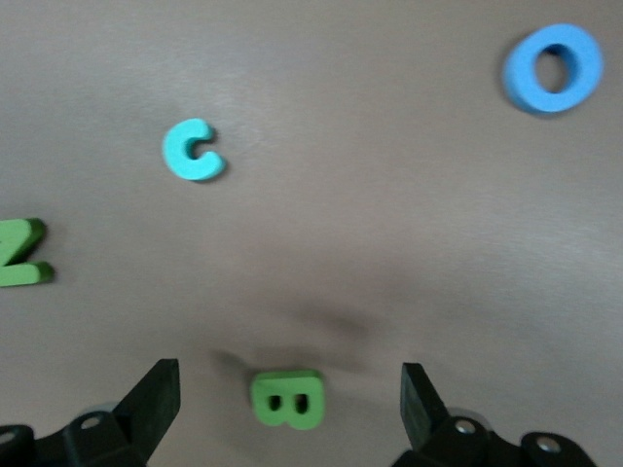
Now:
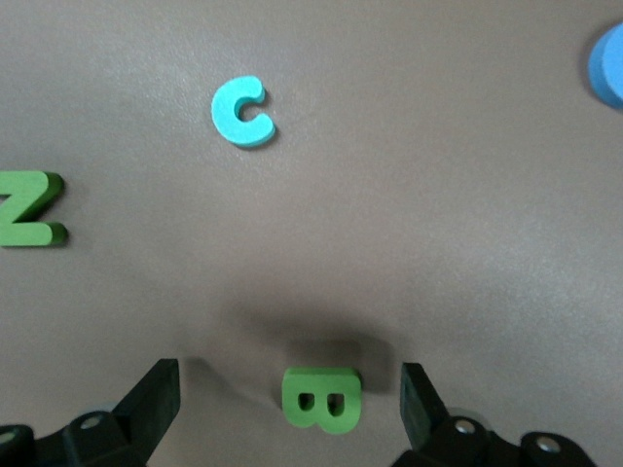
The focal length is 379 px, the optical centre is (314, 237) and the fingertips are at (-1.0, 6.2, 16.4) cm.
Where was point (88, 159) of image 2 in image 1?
[63, 203]
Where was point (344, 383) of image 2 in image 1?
[307, 385]
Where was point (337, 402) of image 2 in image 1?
[303, 401]
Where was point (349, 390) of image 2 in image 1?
[313, 390]
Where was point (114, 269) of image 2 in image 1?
[98, 297]
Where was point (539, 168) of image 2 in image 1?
[472, 174]
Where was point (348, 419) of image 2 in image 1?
[314, 416]
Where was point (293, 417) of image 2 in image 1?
[264, 417]
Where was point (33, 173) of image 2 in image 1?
[16, 221]
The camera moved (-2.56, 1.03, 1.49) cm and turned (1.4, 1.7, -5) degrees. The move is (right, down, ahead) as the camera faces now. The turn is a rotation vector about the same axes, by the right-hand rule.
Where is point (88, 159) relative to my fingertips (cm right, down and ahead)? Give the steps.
In image 1: (63, 203)
Lens distortion: small
Corrected for the turn = (63, 203) rotated by (-1.4, -1.7, 5) degrees = (51, 189)
Disparity in x = 51 - 88 = -37 px
Pixels from centre = 51 - 314 = -263 px
Depth = (focal length × move right - pixels from centre × move ahead) / disparity = (379 × (-2.56) - (-263) × 1.49) / (-37) = (-970.24 - (-391.87)) / (-37) = -578.37 / (-37) = 15.6 cm
Right of the camera = (x - centre x) × depth / focal length = (88 - 314) × 15.6 / 379 = -9.3 cm
Down from the camera = (y - centre y) × depth / focal length = (159 - 237) × 15.6 / 379 = -3.2 cm
Offset = (right, down, depth) - fingertips = (-9.3, -3.2, 15.6) - (-1.0, 6.2, 16.4) = (-8.3, -9.4, -0.8) cm
Would closing now pinch that exact spot? no
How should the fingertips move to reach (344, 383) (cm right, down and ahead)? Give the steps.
In image 1: (307, 385)
Lens distortion: small
Corrected for the turn = (307, 385) rotated by (-1.4, -1.7, 5) degrees = (282, 394)
Disparity in x = 282 - 344 = -62 px
Pixels from centre = 282 - 314 = -32 px
Depth = (focal length × move right - pixels from centre × move ahead) / disparity = (379 × (-2.56) - (-32) × 1.49) / (-62) = (-970.24 - (-47.68)) / (-62) = -922.56 / (-62) = 14.9 cm
Right of the camera = (x - centre x) × depth / focal length = (344 - 314) × 14.9 / 379 = 1.2 cm
Down from the camera = (y - centre y) × depth / focal length = (383 - 237) × 14.9 / 379 = 5.7 cm
Offset = (right, down, depth) - fingertips = (1.2, 5.7, 14.9) - (-1.0, 6.2, 16.4) = (2.2, -0.5, -1.5) cm
Would closing now pinch that exact spot? maybe
